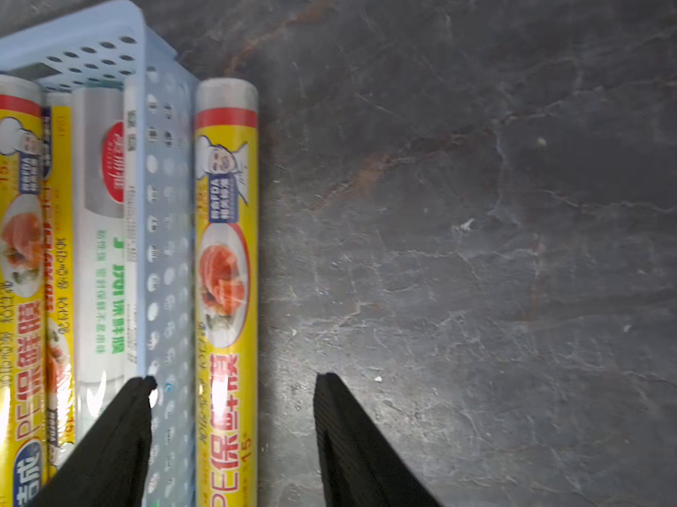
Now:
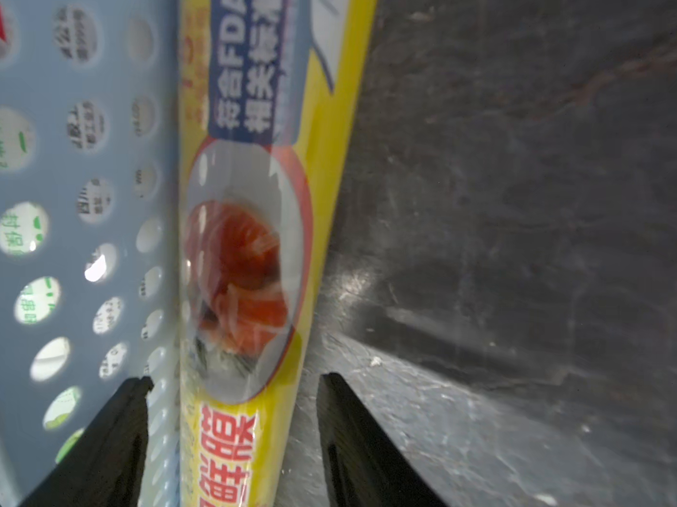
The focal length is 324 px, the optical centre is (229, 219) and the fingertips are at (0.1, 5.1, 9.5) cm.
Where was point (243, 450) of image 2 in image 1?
[233, 382]
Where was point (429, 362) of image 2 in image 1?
[315, 321]
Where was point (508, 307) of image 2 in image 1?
[333, 282]
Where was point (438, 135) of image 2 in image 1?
[292, 220]
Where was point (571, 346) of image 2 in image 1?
[356, 292]
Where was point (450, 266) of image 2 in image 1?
[309, 271]
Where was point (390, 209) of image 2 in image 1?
[282, 252]
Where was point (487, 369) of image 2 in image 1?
[336, 314]
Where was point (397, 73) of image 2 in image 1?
[274, 200]
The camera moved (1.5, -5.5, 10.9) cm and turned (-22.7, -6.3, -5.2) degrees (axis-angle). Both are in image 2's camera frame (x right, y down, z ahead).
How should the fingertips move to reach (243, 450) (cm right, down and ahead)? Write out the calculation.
In image 1: (233, 382)
Lens distortion: small
With the camera's turn undone = (233, 382) rotated by (22.7, 6.3, 5.2) degrees = (259, 243)
Shift in y = 243 - 450 = -207 px
Pixels from centre = 243 - 219 = 24 px
Depth = (focal length * move down - pixels from centre * move ahead) / shift = (324 * (-5.5) - 24 * 10.9) / (-207) = (-1782 - 261.6) / (-207) = -2043.6 / (-207) = 9.9 cm
Right of the camera ~ 0.4 cm
Down from the camera ~ 6.6 cm
From the fingertips = (right, down, depth) - fingertips = (0.4, 6.6, 9.9) - (0.1, 5.1, 9.5) = (0.3, 1.5, 0.4) cm
Is that point where the fingertips would close? maybe
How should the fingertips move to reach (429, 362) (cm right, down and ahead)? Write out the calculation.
In image 1: (315, 321)
Lens distortion: small
With the camera's turn undone = (315, 321) rotated by (22.7, 6.3, 5.2) degrees = (346, 199)
Shift in y = 199 - 362 = -163 px
Pixels from centre = 199 - 219 = -20 px
Depth = (focal length * move down - pixels from centre * move ahead) / shift = (324 * (-5.5) - (-20) * 10.9) / (-163) = (-1782 - (-218)) / (-163) = -1564 / (-163) = 9.6 cm
Right of the camera ~ 5.9 cm
Down from the camera ~ 4.0 cm
From the fingertips = (right, down, depth) - fingertips = (5.9, 4.0, 9.6) - (0.1, 5.1, 9.5) = (5.8, -1.1, 0.1) cm
Is that point where the fingertips would close? no
